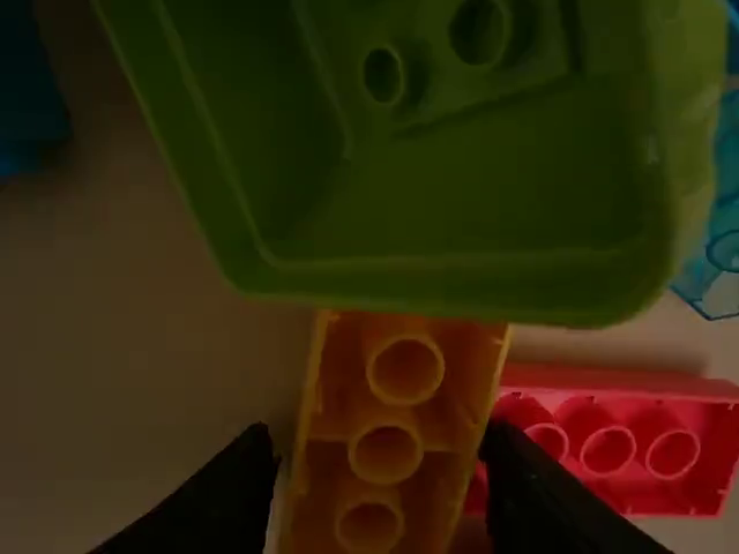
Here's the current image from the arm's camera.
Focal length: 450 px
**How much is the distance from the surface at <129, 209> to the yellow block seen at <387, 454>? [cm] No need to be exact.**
approximately 7 cm

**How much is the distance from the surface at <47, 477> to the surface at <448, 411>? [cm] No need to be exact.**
approximately 9 cm

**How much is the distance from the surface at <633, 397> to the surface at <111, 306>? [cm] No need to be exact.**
approximately 11 cm

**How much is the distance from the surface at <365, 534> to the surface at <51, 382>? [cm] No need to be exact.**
approximately 7 cm

